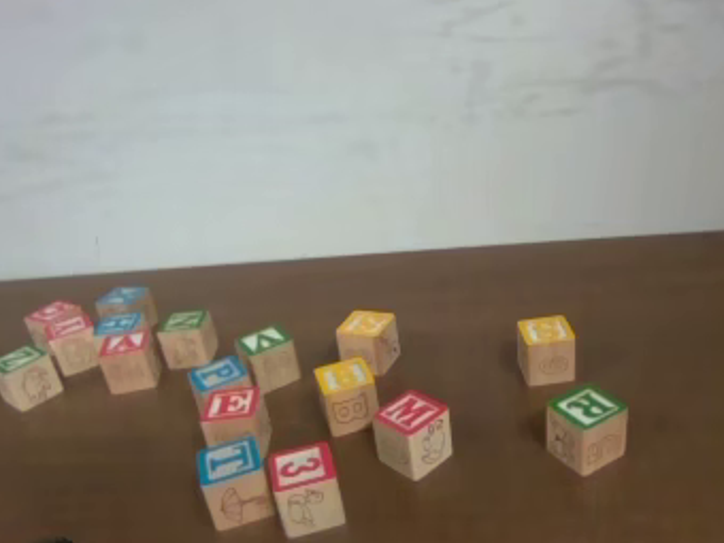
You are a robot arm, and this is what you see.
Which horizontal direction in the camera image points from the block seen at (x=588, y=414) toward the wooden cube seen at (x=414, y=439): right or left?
left
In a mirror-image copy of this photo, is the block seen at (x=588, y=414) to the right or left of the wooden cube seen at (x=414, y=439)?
left
